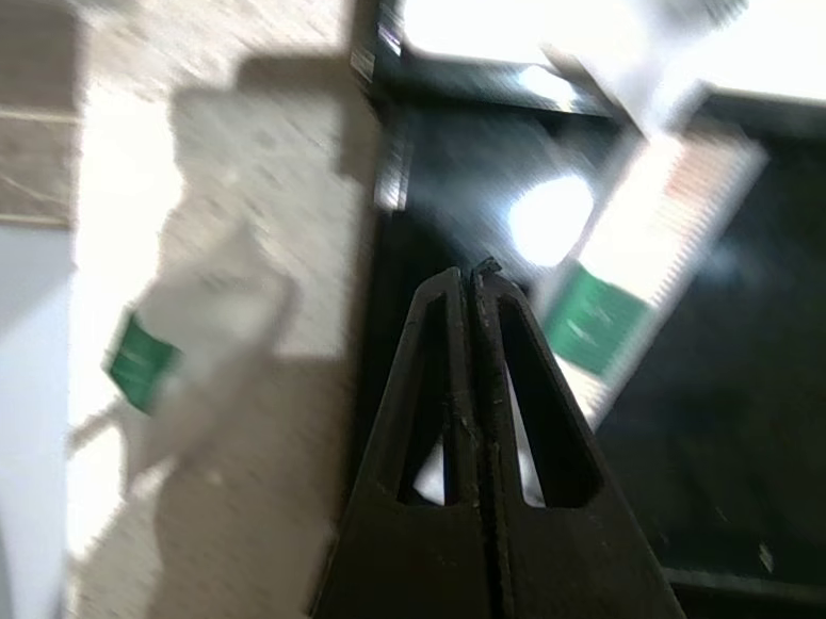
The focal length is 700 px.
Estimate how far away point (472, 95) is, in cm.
16.7
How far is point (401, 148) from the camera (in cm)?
22.2
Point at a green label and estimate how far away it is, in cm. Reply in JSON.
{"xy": [145, 357], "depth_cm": 21.2}
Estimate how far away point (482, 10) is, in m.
0.162
